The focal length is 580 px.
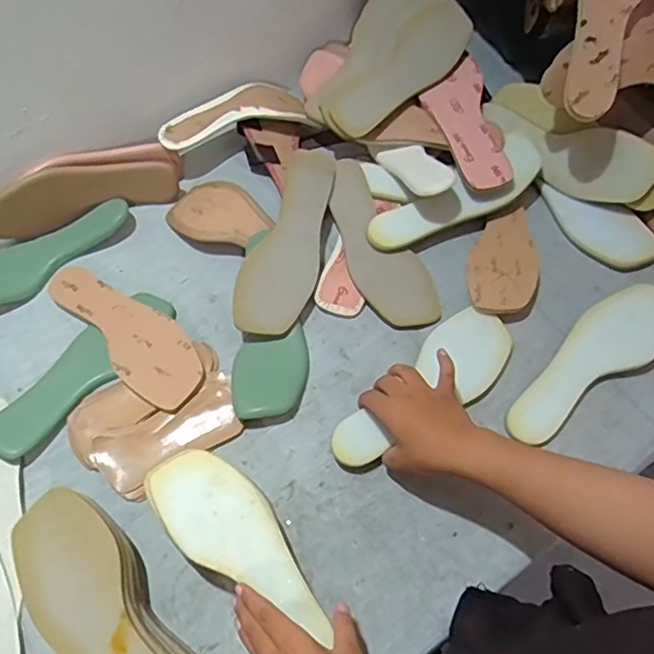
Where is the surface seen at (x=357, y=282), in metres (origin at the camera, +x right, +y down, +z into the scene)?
(0.037, -0.053, 0.694)

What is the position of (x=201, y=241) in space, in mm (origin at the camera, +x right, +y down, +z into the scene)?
(-158, -107, 736)

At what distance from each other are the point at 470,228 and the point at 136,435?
46.6cm

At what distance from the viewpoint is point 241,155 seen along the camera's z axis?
2.630ft

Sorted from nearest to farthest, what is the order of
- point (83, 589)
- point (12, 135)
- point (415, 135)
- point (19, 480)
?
point (83, 589)
point (19, 480)
point (12, 135)
point (415, 135)

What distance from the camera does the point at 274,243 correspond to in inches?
26.59

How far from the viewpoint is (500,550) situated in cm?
54.7

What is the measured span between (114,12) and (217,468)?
49.7 centimetres

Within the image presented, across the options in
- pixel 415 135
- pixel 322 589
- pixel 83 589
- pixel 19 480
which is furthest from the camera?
pixel 415 135

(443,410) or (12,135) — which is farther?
(12,135)

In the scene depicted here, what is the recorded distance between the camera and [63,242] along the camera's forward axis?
2.367 ft

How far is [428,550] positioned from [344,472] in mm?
112

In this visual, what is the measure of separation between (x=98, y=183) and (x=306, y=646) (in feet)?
1.940

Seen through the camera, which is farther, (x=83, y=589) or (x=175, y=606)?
(x=175, y=606)

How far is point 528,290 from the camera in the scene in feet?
2.204

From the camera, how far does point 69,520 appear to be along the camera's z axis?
506 millimetres

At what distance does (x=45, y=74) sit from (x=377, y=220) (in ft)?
1.317

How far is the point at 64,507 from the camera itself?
51.3cm

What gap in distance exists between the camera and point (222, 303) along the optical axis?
70.5cm

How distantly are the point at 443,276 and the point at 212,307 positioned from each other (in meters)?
0.279

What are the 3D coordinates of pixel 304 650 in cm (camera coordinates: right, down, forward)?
(-1.7, 24.6, 43.2)

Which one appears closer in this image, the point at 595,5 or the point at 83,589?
the point at 83,589

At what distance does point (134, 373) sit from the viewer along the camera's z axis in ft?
2.108
